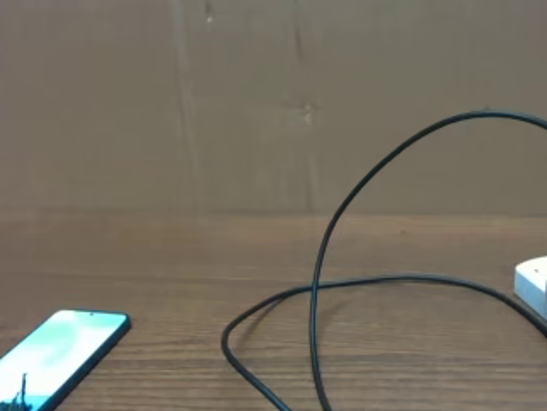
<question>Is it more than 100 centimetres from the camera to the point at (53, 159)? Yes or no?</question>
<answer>no</answer>
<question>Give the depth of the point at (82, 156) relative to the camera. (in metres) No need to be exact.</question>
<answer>0.73 metres</answer>
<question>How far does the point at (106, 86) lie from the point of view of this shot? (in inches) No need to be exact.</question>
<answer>27 inches</answer>
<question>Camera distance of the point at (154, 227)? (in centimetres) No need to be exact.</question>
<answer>67 centimetres</answer>
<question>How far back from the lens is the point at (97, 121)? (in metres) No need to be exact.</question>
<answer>0.70 metres</answer>
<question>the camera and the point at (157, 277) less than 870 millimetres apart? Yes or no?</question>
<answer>yes</answer>
